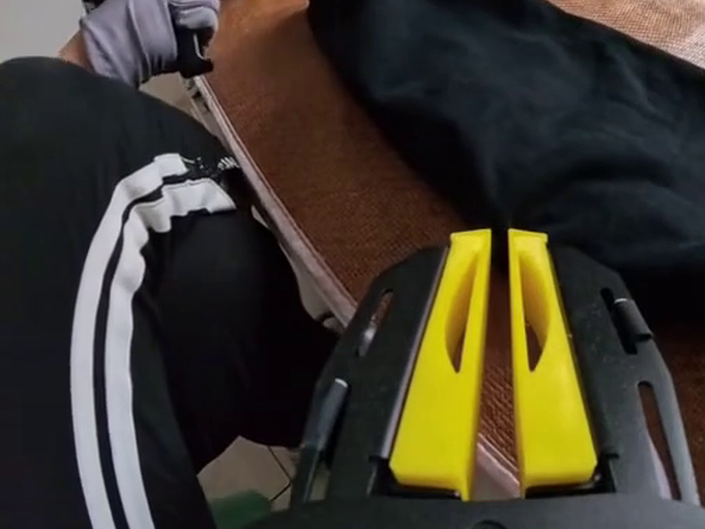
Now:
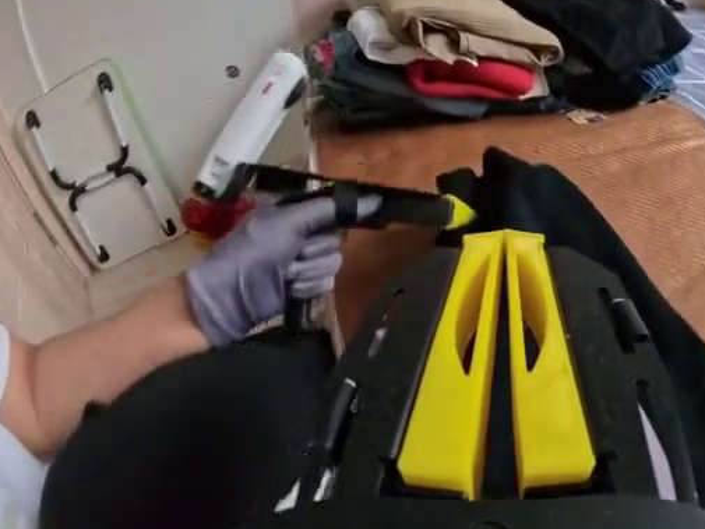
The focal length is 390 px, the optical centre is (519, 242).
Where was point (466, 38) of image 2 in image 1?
out of view
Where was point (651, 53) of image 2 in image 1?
out of view
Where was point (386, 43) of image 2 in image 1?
out of view
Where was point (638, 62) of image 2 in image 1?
out of view
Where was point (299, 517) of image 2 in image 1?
on the gripper
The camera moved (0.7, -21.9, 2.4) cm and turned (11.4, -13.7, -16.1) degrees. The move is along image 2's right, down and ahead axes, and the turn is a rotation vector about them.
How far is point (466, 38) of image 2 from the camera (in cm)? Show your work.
Match in image 1: out of view, so can't triangulate
Estimated depth ≈ 50.3 cm
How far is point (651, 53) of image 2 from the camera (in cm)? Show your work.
Match in image 1: out of view, so can't triangulate
Estimated depth ≈ 61.7 cm
